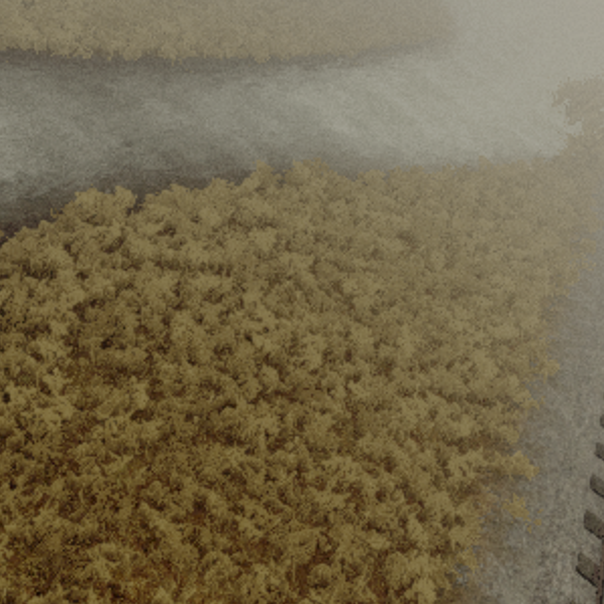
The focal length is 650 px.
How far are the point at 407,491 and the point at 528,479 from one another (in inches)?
101

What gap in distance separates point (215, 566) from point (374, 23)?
89.0 ft

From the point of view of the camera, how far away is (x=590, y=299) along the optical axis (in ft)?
61.8

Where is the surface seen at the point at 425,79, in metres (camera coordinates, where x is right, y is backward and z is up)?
(5.88, -28.90, 10.59)

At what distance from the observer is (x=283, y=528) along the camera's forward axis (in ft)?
36.4

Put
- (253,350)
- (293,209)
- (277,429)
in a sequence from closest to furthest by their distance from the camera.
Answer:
(277,429), (253,350), (293,209)

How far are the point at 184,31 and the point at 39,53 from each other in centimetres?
556

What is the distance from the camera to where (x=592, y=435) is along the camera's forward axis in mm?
14461

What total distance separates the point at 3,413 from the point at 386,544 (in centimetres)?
632

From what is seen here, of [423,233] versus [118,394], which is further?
[423,233]

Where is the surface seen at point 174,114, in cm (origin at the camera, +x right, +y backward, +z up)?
(-367, -1864, 558)

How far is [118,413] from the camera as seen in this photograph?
1128 cm

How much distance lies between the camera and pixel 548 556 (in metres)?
12.0

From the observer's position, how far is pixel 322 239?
54.4 feet

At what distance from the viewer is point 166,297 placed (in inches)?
520

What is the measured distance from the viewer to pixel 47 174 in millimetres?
14961

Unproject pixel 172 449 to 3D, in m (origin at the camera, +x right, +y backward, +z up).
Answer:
(-2.03, -11.51, -2.26)

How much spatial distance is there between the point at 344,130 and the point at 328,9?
10.9 m

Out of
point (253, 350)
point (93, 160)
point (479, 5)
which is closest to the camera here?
point (253, 350)

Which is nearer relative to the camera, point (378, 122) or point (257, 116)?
point (257, 116)

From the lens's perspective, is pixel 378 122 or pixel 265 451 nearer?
pixel 265 451

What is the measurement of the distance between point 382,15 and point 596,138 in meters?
12.8
